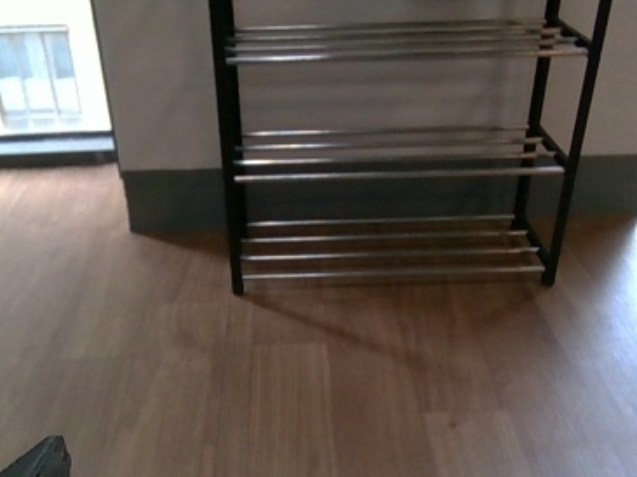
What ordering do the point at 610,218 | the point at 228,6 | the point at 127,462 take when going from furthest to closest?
1. the point at 610,218
2. the point at 228,6
3. the point at 127,462

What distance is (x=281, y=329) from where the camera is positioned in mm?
992

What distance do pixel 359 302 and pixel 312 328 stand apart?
98 millimetres

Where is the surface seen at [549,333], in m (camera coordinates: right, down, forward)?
(0.325, 0.135, 0.977)

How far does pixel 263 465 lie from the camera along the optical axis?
0.753 m

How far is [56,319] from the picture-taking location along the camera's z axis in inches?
40.08

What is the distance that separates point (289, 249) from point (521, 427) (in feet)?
1.771

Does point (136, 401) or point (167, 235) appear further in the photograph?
point (167, 235)

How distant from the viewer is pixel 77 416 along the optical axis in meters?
0.820

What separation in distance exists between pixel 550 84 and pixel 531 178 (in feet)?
0.554

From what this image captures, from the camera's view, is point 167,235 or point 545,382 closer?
point 545,382

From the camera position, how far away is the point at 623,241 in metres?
1.229

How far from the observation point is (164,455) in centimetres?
76.5

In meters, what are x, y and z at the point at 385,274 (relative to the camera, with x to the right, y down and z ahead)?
(0.106, 0.058, 1.106)

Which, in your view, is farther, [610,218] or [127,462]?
[610,218]

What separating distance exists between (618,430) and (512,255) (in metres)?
0.441

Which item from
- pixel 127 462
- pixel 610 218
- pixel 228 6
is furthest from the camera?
pixel 610 218

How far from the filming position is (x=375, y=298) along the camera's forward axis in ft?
3.495

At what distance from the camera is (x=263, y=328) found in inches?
39.26

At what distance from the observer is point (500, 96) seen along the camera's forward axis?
3.960ft

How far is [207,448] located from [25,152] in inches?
41.38

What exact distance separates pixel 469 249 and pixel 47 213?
31.98 inches

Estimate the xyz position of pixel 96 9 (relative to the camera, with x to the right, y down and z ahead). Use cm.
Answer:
(-33.7, -34.5, 107.6)
